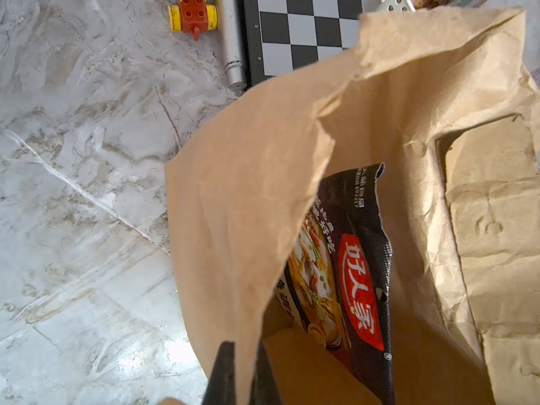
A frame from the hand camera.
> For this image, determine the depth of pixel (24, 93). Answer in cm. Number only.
28.8
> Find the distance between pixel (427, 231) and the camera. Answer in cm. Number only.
16.5
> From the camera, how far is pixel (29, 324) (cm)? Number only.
28.0
